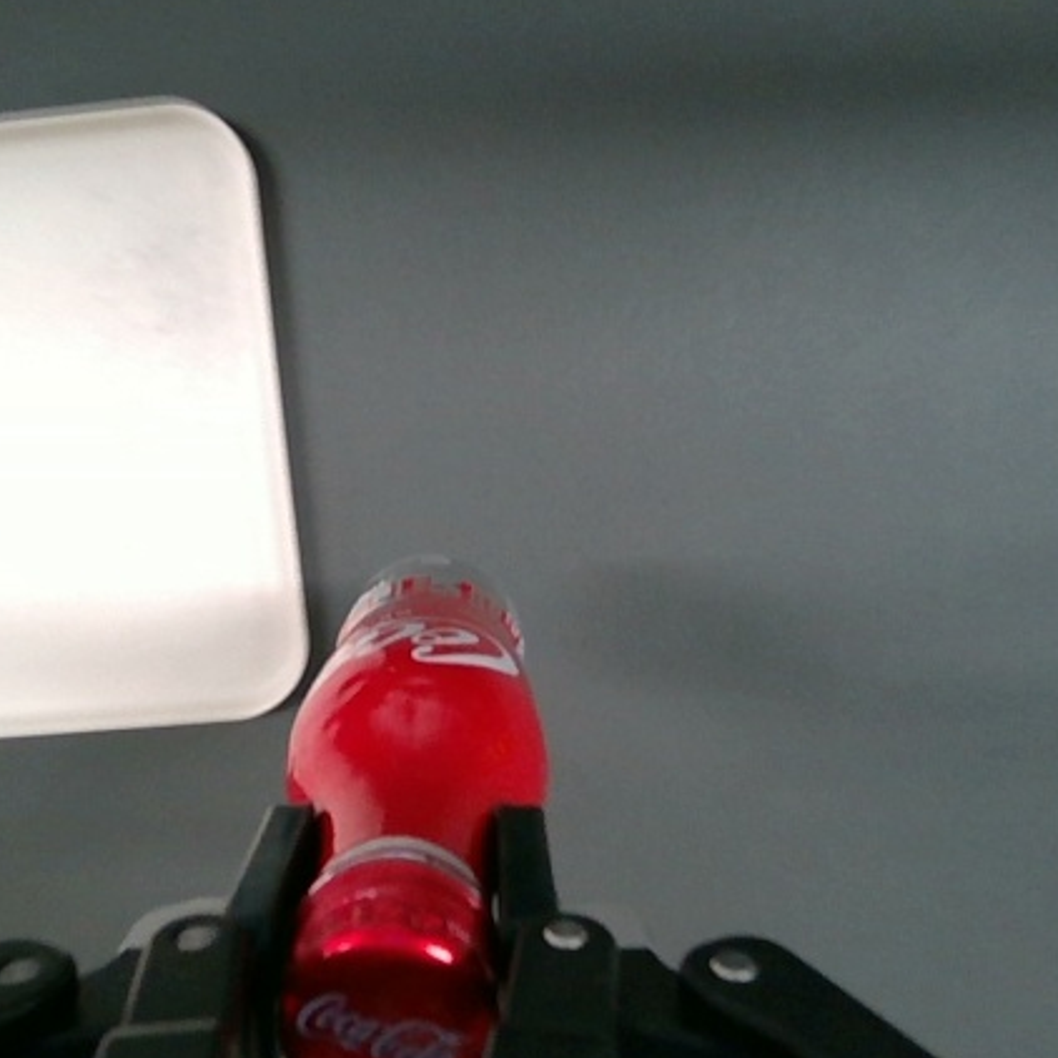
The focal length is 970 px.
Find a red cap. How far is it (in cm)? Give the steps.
Pixel: (387, 1011)
Edge pixels: (287, 981), (492, 981)
Apparent size = 492 − 287 = 205 px
True size ≈ 2.5 cm
Depth = focal length × true size / apparent size = 970 × 2.5 / 205 = 11.8 cm
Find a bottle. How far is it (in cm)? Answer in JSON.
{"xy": [417, 735], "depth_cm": 15.9}
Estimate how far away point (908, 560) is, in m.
0.44
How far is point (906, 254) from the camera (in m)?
0.42
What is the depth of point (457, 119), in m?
0.42
